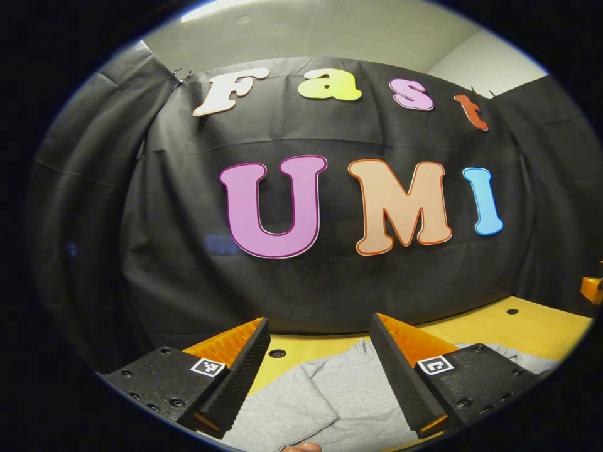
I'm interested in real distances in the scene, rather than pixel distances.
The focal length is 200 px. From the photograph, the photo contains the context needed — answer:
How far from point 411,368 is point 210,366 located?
0.090 metres

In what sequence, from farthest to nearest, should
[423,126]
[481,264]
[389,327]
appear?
[423,126], [481,264], [389,327]

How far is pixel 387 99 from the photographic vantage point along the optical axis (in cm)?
58.6

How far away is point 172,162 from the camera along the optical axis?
1.887 ft

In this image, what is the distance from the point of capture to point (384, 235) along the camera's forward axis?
21.43 inches

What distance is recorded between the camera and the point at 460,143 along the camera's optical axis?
554 millimetres

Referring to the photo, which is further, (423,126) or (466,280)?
(423,126)

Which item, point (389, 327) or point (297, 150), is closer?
point (389, 327)

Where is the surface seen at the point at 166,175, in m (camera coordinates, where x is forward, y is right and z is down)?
(0.570, -0.476, -0.201)

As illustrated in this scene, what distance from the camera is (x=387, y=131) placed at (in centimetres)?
57.8

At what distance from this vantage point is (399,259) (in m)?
0.552

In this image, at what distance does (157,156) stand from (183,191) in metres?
0.213

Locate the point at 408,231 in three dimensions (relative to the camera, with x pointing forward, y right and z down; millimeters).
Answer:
(545, 322, 17)

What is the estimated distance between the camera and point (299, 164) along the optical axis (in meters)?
0.541

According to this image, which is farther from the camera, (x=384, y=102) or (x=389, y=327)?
(x=384, y=102)

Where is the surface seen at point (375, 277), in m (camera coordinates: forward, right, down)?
(0.549, 0.219, 0.173)

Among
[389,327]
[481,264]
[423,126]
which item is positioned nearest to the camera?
[389,327]

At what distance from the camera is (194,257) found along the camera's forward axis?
577 mm

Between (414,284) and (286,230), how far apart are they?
44.9cm

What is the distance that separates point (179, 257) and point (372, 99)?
0.938m

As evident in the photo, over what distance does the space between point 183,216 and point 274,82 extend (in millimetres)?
680

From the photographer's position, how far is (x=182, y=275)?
0.562 meters

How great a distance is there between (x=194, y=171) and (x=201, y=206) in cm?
14.7
